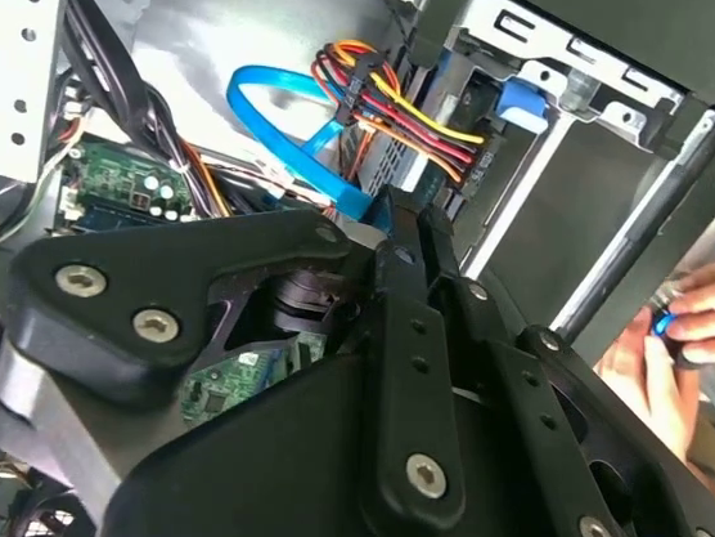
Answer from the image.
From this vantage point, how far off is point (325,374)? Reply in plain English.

Roughly 8.1 cm.

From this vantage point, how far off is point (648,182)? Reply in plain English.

Roughly 18.2 cm.

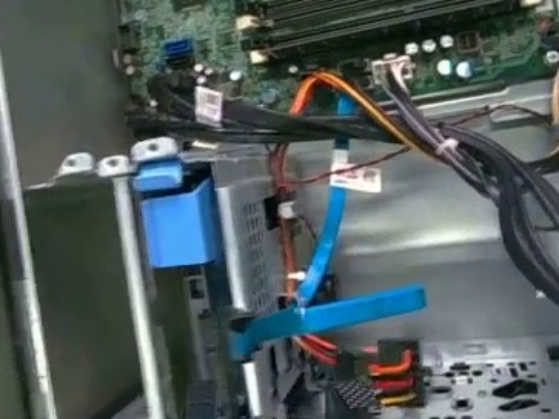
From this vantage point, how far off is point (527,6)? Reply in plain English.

Roughly 31.6 cm.

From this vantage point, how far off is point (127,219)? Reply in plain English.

Roughly 23.2 cm.

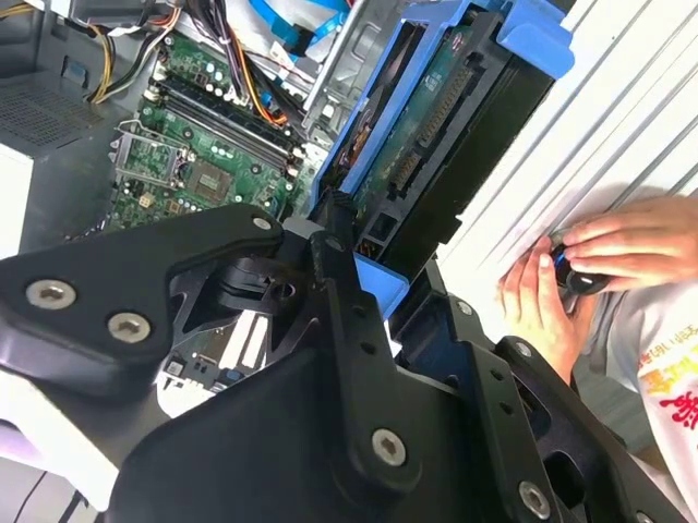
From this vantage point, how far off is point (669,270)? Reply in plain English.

Roughly 41.2 cm.

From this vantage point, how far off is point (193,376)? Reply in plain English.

Roughly 43.3 cm.

